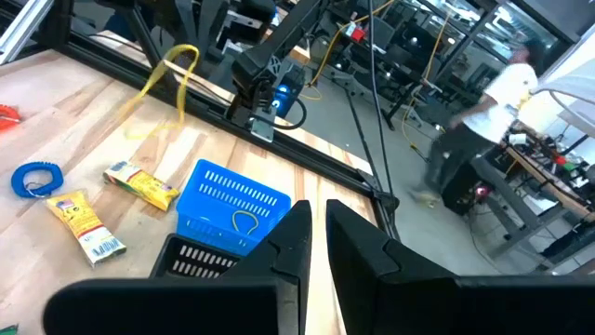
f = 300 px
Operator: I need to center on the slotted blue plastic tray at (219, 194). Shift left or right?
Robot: Left, as far as I can tell.
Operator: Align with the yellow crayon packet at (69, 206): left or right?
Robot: Hmm, left.
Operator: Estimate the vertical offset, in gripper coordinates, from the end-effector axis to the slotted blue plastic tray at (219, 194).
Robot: Go 5.9 inches down.
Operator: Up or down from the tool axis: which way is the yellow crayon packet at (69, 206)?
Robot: The gripper should go down.
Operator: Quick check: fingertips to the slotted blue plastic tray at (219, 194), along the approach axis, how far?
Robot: About 12.8 inches along the axis.
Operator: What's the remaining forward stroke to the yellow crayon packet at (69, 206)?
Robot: 7.6 inches along the approach axis.
